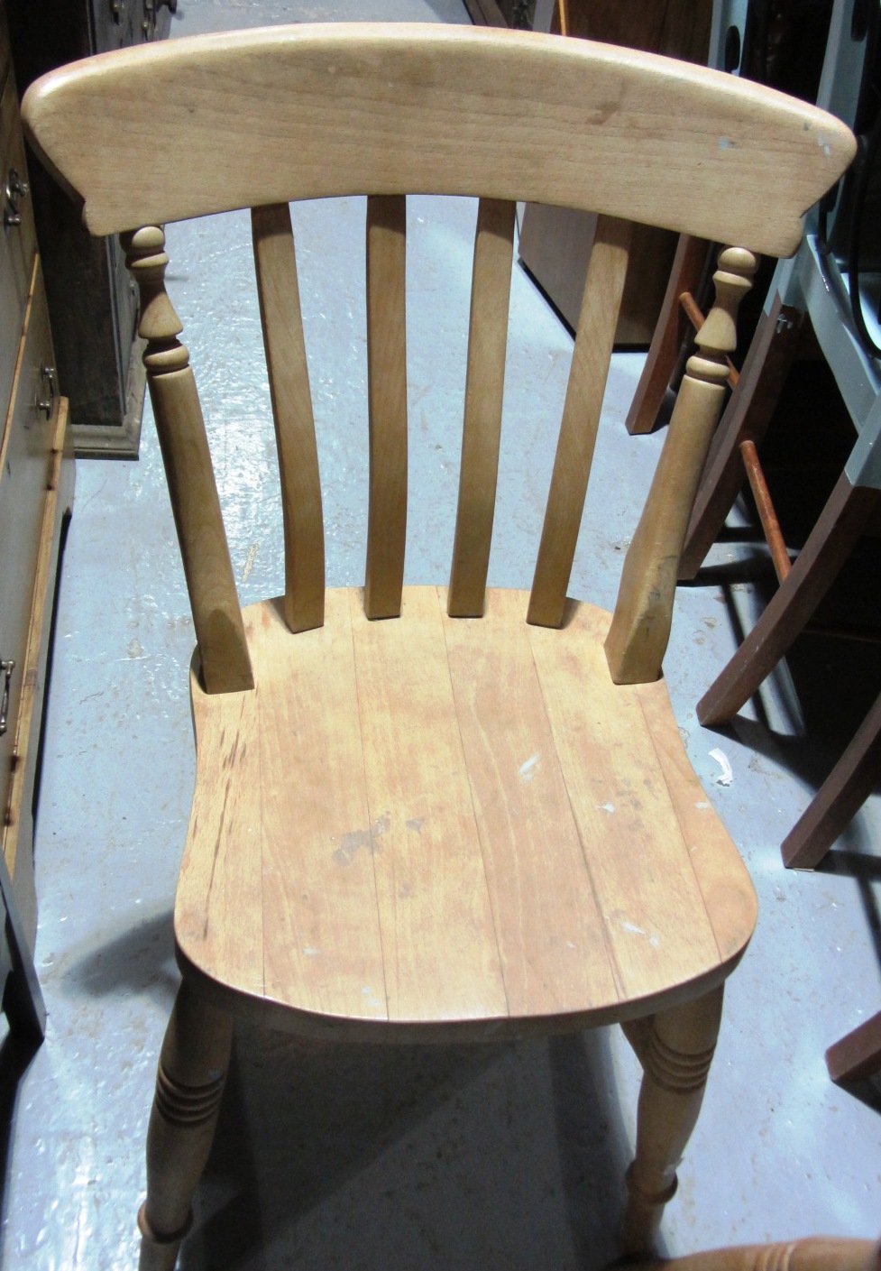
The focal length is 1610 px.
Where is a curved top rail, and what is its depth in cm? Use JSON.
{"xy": [430, 131], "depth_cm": 94.6}
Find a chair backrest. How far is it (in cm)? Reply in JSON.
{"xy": [385, 157], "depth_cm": 94.9}
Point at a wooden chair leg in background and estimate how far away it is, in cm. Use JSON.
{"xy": [743, 428], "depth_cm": 154.9}
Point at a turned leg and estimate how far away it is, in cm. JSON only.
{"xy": [669, 1109], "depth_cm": 100.8}
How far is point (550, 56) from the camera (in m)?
0.92
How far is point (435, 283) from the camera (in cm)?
215.6
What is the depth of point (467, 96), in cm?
93.4
